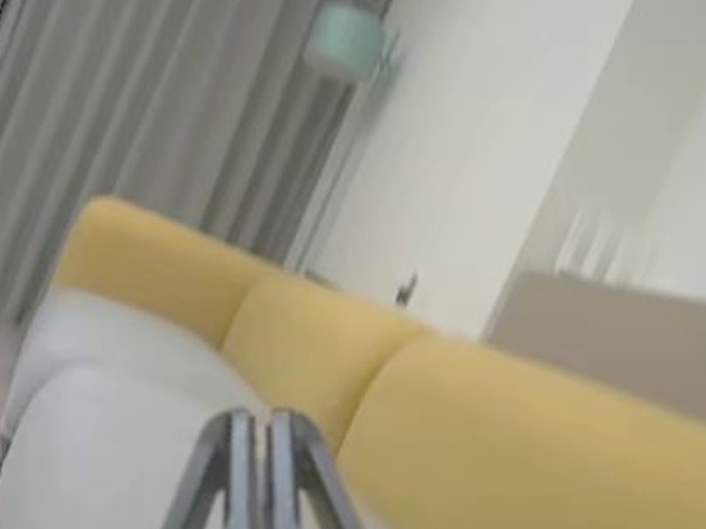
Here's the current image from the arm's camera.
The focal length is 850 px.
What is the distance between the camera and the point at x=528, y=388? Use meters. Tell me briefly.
The distance from the camera to the point at x=528, y=388 is 1.32 meters.
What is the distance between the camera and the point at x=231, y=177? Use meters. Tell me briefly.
The distance from the camera to the point at x=231, y=177 is 3.81 meters.
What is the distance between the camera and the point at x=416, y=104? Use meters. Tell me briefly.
The distance from the camera to the point at x=416, y=104 is 3.19 meters.
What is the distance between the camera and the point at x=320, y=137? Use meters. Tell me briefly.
The distance from the camera to the point at x=320, y=137 is 3.94 meters.
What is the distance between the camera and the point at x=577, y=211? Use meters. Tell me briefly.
The distance from the camera to the point at x=577, y=211 is 2.11 meters.
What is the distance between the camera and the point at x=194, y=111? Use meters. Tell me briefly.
The distance from the camera to the point at x=194, y=111 is 3.73 meters.
